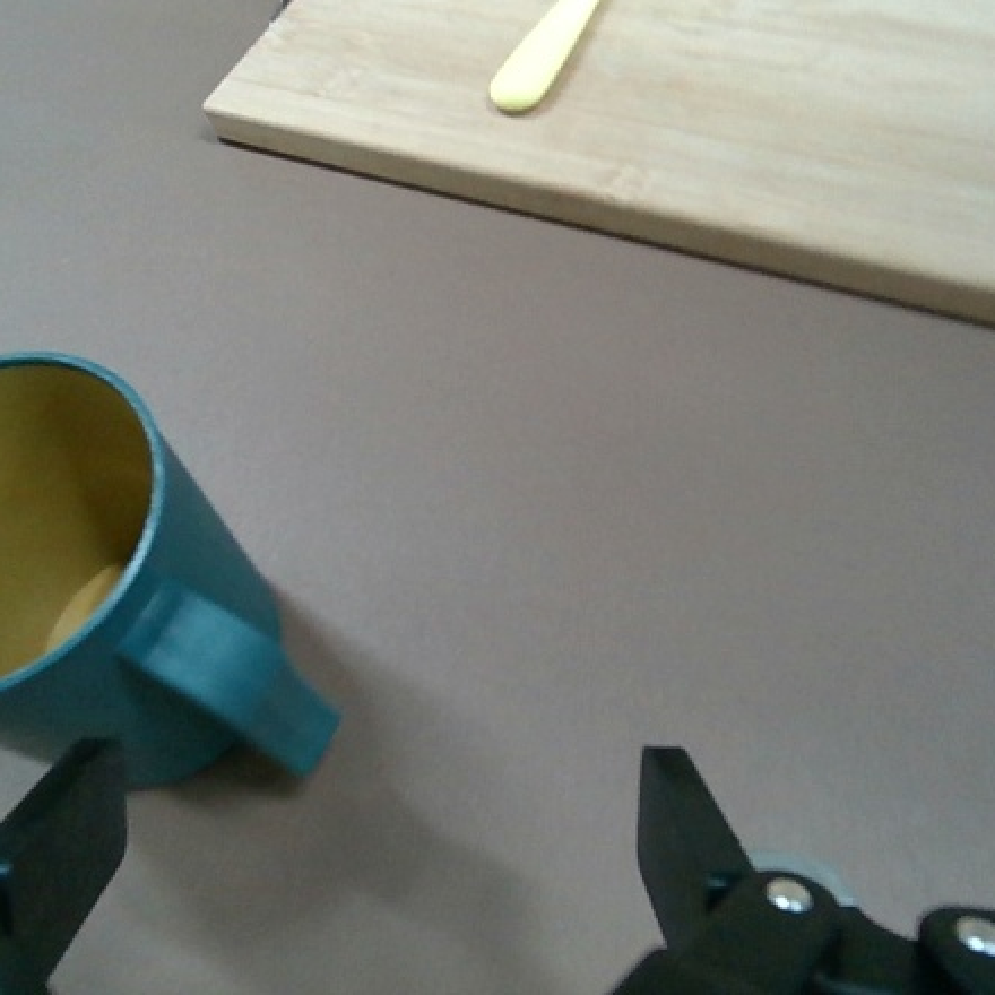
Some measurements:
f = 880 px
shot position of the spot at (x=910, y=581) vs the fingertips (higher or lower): Higher.
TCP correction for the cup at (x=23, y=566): Left 0.107 metres / up 0.025 metres.
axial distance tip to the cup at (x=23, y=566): 0.085 metres.
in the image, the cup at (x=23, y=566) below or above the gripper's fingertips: Above.
